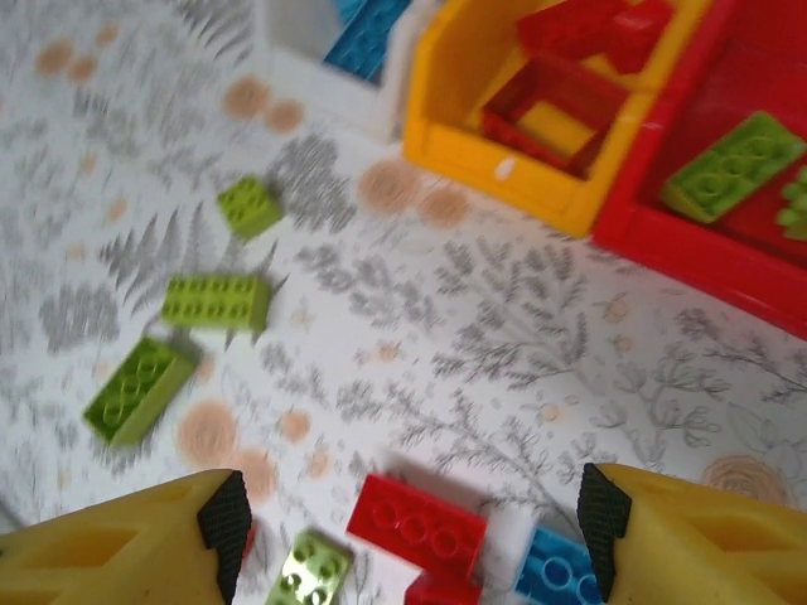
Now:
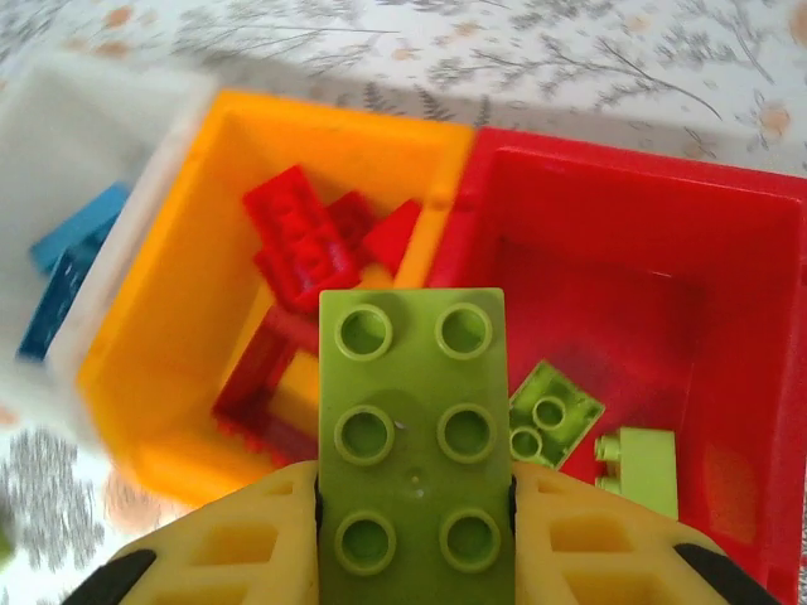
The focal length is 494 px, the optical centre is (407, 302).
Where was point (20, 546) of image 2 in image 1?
[286, 214]
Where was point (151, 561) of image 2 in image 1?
on the gripper
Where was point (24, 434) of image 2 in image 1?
[294, 140]
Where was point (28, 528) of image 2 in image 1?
[292, 203]
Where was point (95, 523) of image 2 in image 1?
[347, 205]
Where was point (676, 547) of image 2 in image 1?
on the gripper
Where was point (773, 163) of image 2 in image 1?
out of view
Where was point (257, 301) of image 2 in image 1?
[504, 67]
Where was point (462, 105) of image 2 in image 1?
out of view
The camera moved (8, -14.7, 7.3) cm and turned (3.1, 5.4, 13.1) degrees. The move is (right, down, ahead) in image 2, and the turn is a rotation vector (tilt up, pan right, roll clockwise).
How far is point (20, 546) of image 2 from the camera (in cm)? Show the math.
In image 1: (286, 214)
Lens distortion: small
With the camera's turn undone = (286, 214) rotated by (-3.1, -5.4, -13.1) degrees = (222, 275)
Shift in y = 275 − 546 = -271 px
Pixels from centre = 275 − 302 = -27 px
Depth = (focal length × move down − pixels from centre × move ahead) ÷ shift = (494 × (-14.7) − (-27) × 7.3) ÷ (-271) = (-7261.8 − (-197.1)) ÷ (-271) = -7064.7 ÷ (-271) = 26.1 cm
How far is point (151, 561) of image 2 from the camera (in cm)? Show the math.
In image 1: it moves with the camera, so can't triangulate
Depth ≈ 6.0 cm
